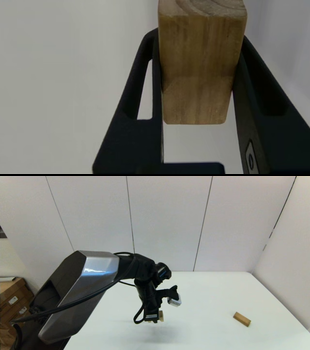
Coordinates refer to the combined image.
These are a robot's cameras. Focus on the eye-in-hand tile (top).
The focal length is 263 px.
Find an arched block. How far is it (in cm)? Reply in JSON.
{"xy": [201, 48], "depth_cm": 9.4}
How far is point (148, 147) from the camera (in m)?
0.067
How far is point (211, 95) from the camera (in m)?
0.108
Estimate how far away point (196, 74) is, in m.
0.101
